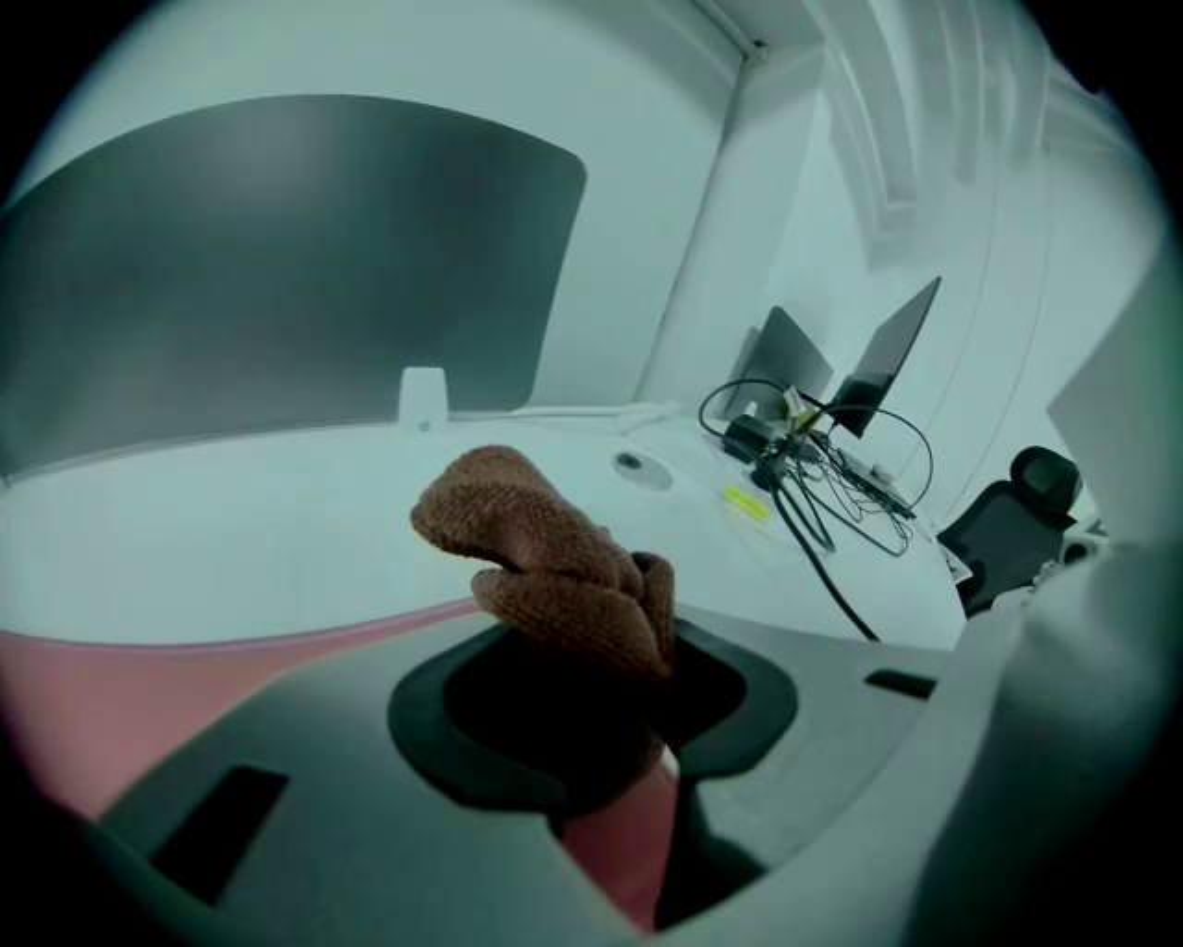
> I'm about to grab the brown cloth. How wide is it? (Unit: meters) Round it. Leave out the unit.
0.03
